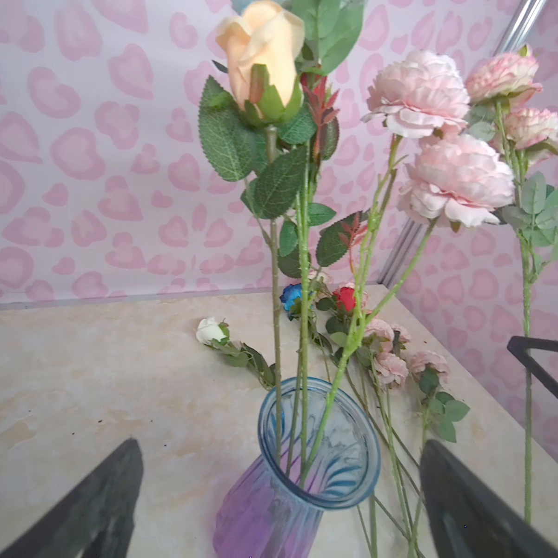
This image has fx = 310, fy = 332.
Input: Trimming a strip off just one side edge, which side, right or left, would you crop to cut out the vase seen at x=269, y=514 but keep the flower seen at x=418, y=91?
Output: left
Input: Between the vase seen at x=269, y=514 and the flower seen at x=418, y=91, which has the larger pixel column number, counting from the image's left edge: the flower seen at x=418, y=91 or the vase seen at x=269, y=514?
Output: the flower
